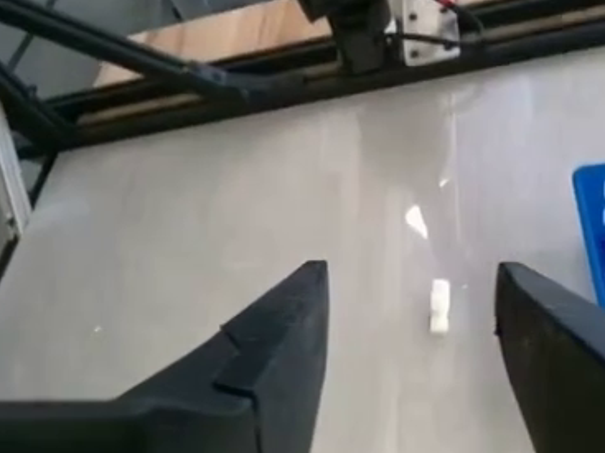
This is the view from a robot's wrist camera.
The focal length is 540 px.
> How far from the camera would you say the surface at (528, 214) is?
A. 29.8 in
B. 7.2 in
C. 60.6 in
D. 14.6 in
D. 14.6 in
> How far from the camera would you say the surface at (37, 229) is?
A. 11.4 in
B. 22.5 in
B. 22.5 in
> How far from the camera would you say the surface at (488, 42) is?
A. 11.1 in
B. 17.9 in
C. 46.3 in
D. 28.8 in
B. 17.9 in
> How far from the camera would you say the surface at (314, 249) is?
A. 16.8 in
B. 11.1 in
A. 16.8 in
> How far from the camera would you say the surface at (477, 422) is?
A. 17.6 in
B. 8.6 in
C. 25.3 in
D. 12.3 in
D. 12.3 in
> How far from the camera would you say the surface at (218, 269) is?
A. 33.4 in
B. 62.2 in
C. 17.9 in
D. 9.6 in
C. 17.9 in
